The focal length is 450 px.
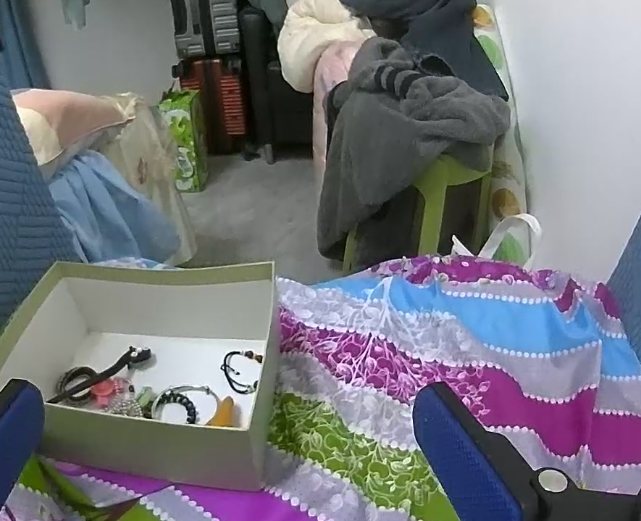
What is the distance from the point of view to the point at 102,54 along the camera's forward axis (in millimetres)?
1996

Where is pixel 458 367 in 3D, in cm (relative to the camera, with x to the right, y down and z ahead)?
(14.9, 11.0, 44.6)

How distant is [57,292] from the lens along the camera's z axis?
0.412 metres

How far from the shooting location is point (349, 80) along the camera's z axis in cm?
90.5

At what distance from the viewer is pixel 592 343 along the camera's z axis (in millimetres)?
408

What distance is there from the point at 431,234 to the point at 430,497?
615 mm

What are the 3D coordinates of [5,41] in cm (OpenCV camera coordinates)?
(-162.2, -120.7, 172.9)

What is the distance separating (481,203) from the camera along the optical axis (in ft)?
3.191

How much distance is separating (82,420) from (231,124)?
159.9 cm

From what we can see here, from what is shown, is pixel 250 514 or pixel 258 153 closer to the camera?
pixel 250 514

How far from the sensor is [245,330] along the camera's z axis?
18.14 inches

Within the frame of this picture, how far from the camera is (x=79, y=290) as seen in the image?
0.429 m

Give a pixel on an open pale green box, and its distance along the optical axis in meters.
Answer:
(154,453), 0.300 meters

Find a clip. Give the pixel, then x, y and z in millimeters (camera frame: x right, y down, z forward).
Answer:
(86, 379), at (-228, 121, 387)

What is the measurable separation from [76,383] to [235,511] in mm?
228

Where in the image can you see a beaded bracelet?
(242,369)

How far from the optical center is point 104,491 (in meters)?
0.315

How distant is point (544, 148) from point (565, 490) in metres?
0.936

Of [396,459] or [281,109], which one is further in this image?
[281,109]

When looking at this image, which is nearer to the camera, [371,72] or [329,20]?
[371,72]
